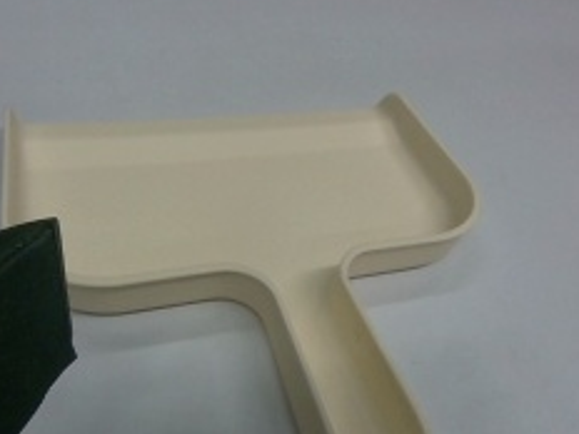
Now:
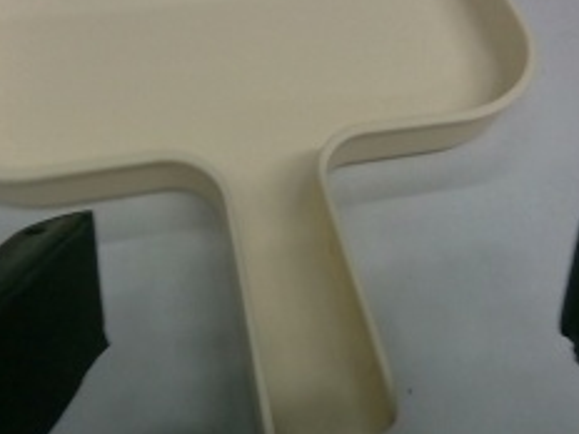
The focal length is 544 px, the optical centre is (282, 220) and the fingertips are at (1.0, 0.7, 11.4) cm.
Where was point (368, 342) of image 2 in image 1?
[401, 398]
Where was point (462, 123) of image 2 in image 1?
[437, 243]
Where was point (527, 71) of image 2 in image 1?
[475, 206]
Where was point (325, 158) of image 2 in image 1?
[346, 266]
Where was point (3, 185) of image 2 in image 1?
[91, 293]
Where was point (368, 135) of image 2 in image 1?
[371, 252]
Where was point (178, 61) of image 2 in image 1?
[213, 198]
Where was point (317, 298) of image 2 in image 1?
[350, 376]
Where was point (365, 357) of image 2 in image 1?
[399, 414]
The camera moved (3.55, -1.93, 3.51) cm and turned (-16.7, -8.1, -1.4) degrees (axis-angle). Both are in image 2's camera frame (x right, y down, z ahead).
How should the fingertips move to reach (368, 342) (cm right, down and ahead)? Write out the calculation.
In image 1: (401, 398)
Lens distortion: small
With the camera's turn undone = (401, 398) rotated by (16.7, 8.1, 1.4) degrees = (474, 241)
Disparity in x = 474 - 368 = 106 px
Pixels from centre = 474 - 282 = 192 px
Depth = (focal length * move right - pixels from centre * move ahead) / disparity = (544 * 3.55 - 192 * 3.51) / 106 = (1931.2 - 673.92) / 106 = 1257.28 / 106 = 11.9 cm
Right of the camera = (x - centre x) * depth / focal length = (368 - 282) * 11.9 / 544 = 1.9 cm
Down from the camera = (y - centre y) * depth / focal length = (342 - 220) * 11.9 / 544 = 2.7 cm
Offset = (right, down, depth) - fingertips = (1.9, 2.7, 11.9) - (1.0, 0.7, 11.4) = (0.9, 2.0, 0.5) cm
Between the fingers? no
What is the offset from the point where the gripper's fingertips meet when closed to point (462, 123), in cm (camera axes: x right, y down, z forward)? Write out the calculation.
In image 1: (437, 243)
Lens distortion: small
With the camera's turn undone = (437, 243) rotated by (16.7, 8.1, 1.4) degrees = (532, 83)
Disparity in x = 532 - 462 = 70 px
Pixels from centre = 532 - 282 = 250 px
Depth = (focal length * move right - pixels from centre * move ahead) / disparity = (544 * 3.55 - 250 * 3.51) / 70 = (1931.2 - 877.5) / 70 = 1053.7 / 70 = 15.1 cm
Right of the camera = (x - centre x) * depth / focal length = (462 - 282) * 15.1 / 544 = 5.0 cm
Down from the camera = (y - centre y) * depth / focal length = (123 - 220) * 15.1 / 544 = -2.7 cm
Offset = (right, down, depth) - fingertips = (5.0, -2.7, 15.1) - (1.0, 0.7, 11.4) = (4.0, -3.4, 3.7) cm
Between the fingers? no
